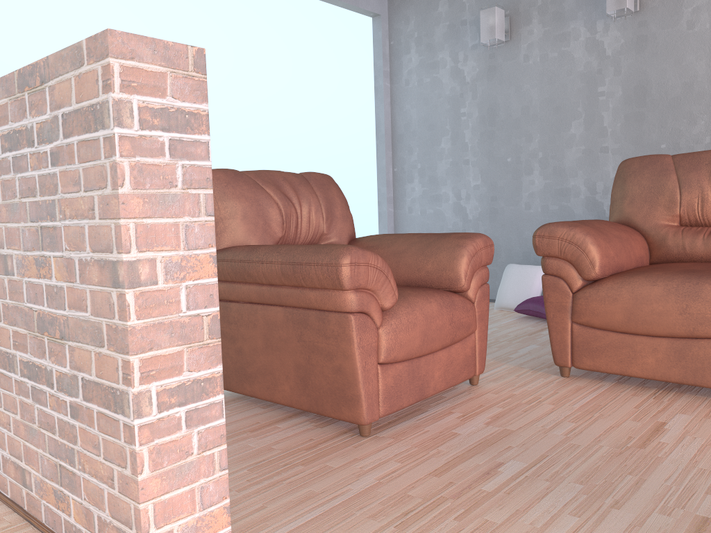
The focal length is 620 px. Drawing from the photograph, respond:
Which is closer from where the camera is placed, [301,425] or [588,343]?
[301,425]

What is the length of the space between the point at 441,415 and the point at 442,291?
1.51ft

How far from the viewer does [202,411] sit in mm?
1229

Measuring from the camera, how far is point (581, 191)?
4.20 metres

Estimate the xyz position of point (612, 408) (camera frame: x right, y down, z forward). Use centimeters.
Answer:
(91, 51, 219)

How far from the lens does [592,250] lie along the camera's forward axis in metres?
2.45

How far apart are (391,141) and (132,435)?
4.38m

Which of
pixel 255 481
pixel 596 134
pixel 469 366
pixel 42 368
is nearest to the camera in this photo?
pixel 42 368

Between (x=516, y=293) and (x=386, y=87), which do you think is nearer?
(x=516, y=293)

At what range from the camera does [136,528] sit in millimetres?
1150

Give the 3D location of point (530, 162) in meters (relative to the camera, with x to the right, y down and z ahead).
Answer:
(1.26, -0.75, 4.43)

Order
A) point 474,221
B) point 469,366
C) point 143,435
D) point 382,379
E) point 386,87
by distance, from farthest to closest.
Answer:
point 386,87 > point 474,221 > point 469,366 > point 382,379 > point 143,435

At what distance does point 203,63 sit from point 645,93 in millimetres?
3487

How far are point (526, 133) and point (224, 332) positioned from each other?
9.77 ft

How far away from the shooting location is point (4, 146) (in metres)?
1.41

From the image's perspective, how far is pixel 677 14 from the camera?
12.2 ft

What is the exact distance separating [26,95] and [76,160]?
0.85ft

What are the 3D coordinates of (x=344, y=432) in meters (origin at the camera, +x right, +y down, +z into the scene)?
(-0.04, 0.55, 2.05)

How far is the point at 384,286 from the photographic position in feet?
6.50

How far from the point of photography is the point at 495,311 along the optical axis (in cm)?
430

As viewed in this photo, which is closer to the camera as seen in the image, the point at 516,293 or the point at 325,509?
the point at 325,509

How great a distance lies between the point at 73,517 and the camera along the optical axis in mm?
1337

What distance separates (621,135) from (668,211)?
128 cm
